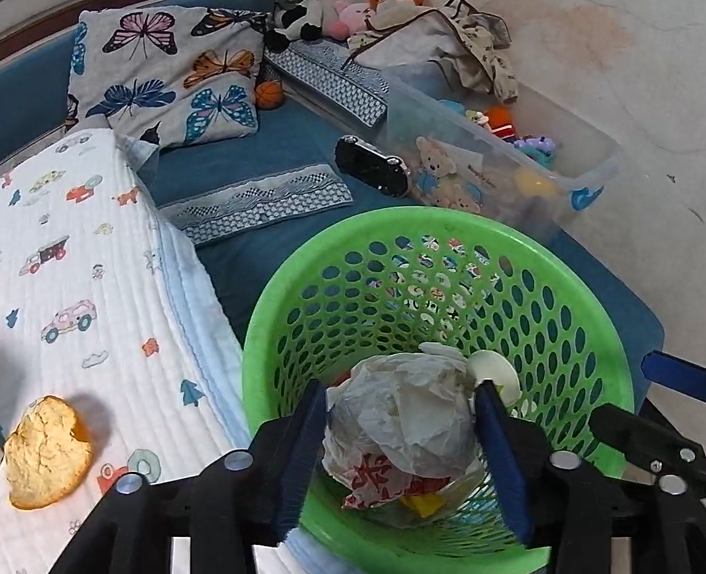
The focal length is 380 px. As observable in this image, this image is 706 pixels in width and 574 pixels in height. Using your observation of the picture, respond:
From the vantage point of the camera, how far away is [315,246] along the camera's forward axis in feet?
0.855

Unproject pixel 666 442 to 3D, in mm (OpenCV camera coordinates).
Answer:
(117, 60, 99)

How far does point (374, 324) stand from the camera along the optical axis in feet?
1.235

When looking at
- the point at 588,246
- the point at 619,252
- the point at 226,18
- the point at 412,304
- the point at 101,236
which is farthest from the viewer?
the point at 226,18

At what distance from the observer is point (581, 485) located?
0.059m

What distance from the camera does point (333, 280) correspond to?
11.40 inches

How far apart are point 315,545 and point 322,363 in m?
0.203

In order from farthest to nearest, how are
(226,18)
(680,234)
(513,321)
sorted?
(226,18) → (680,234) → (513,321)

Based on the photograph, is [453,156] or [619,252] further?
[619,252]

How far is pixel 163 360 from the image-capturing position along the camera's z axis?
207 millimetres

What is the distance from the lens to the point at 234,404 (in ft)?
0.649

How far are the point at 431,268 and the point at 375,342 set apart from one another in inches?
4.45

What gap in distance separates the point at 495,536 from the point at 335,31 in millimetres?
1118

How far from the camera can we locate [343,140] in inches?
30.46

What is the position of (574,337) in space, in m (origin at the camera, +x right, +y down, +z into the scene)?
(0.181, 0.041, 0.273)

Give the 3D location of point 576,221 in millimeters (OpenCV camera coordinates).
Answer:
(508, -153, 755)

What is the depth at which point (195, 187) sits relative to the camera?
2.563ft

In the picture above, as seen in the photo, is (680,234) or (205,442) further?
(680,234)

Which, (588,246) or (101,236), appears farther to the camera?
(588,246)

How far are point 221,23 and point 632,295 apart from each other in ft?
4.200

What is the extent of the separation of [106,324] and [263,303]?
115 millimetres

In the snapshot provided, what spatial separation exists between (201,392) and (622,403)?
278 millimetres

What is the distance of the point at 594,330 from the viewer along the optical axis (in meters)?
0.253
